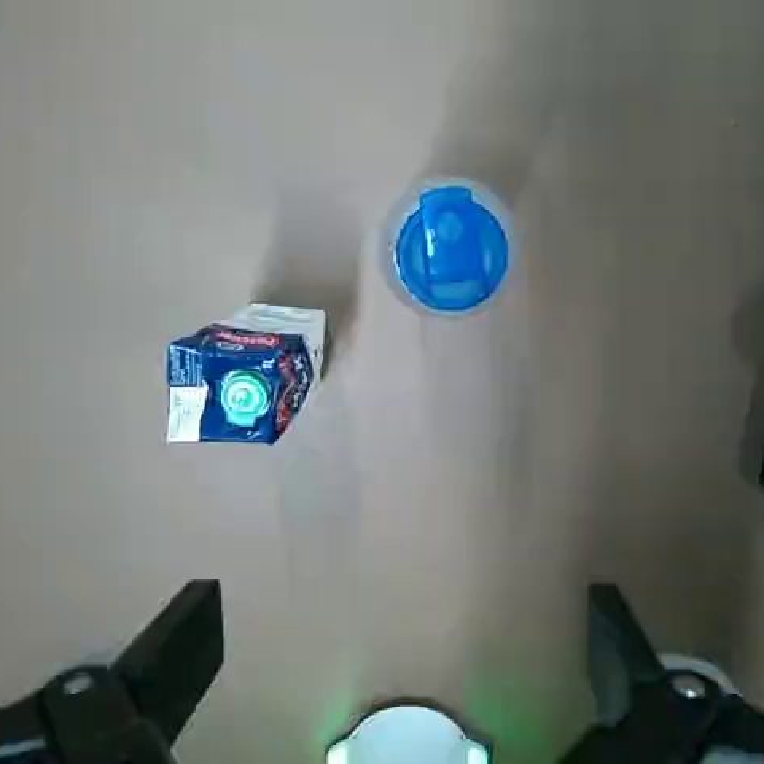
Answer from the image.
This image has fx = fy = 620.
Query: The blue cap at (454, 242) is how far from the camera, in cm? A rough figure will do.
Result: 33 centimetres.
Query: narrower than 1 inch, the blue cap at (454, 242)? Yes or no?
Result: No.
